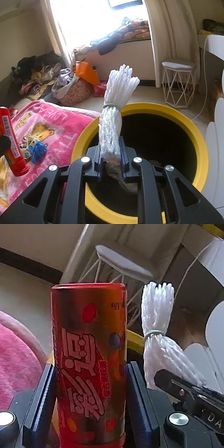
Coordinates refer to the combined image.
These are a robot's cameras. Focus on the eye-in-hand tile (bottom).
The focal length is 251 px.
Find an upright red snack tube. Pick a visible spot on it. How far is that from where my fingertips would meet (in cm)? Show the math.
Where the fingertips would meet: at (87, 378), depth ≈ 13.1 cm
Upright red snack tube: at (89, 376), depth ≈ 10.3 cm
Ahead = object depth − fingertip depth = 10.3 − 13.1 = -2.8 cm
Right of the fingertips ≈ 0.1 cm
Down from the fingertips ≈ -0.8 cm
Distance = √(ahead² + right² + down²) = √((-2.8)² + 0.1² + (-0.8)²) = 2.9 cm
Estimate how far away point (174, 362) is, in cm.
22.3
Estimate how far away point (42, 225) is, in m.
1.395
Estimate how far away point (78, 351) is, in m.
0.103
